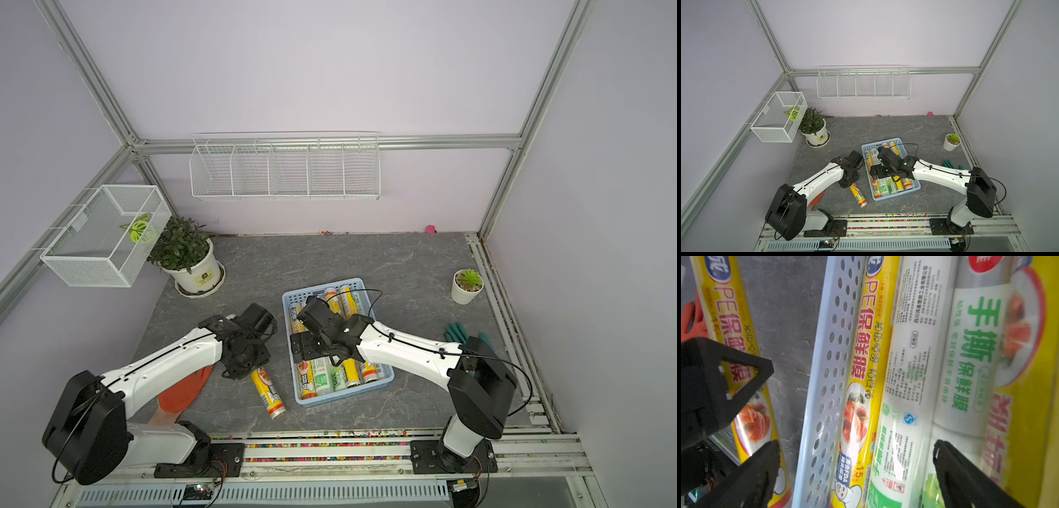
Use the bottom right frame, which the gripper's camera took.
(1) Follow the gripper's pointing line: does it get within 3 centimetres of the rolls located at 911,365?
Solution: no
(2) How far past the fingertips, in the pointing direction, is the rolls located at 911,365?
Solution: about 6.2 centimetres
